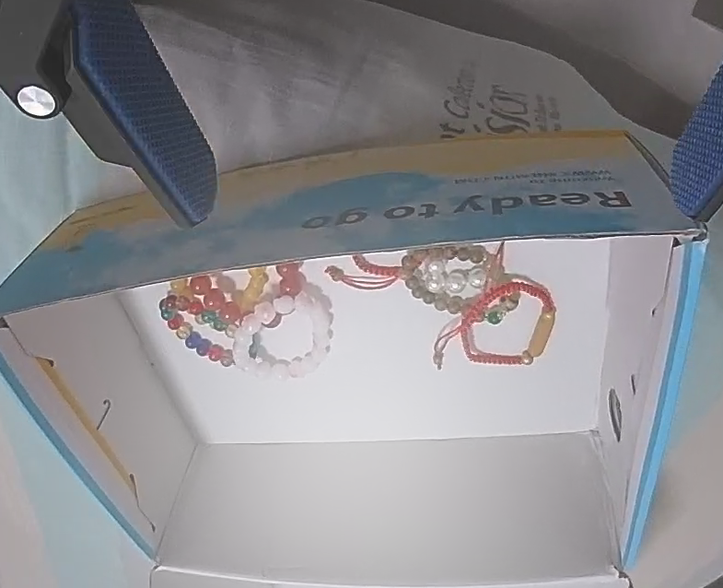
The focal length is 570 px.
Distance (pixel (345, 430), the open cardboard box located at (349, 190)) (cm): 23.0
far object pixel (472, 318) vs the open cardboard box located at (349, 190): pixel (472, 318)
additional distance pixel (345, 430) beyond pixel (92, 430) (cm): 8.6
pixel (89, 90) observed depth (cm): 7.4
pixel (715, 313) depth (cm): 31.9
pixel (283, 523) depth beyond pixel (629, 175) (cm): 17.0
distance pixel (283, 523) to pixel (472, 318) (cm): 19.8
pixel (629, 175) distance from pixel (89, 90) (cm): 20.0
